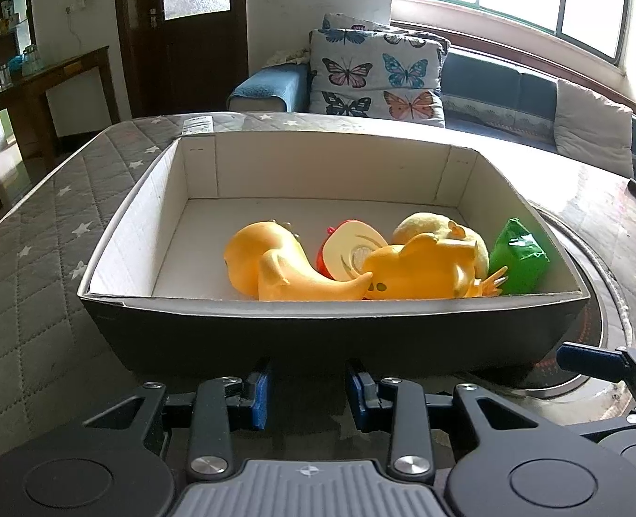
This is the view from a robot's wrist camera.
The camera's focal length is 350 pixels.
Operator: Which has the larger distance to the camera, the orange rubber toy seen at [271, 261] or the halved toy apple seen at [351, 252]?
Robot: the halved toy apple
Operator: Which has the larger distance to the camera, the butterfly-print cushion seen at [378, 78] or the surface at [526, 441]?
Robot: the butterfly-print cushion seen at [378, 78]
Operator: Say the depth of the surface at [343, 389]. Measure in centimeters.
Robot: approximately 18.6 cm
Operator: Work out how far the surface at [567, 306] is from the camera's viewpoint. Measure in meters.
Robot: approximately 0.155 m
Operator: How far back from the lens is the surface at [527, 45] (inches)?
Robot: approximately 70.2 in
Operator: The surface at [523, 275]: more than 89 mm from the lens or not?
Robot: yes
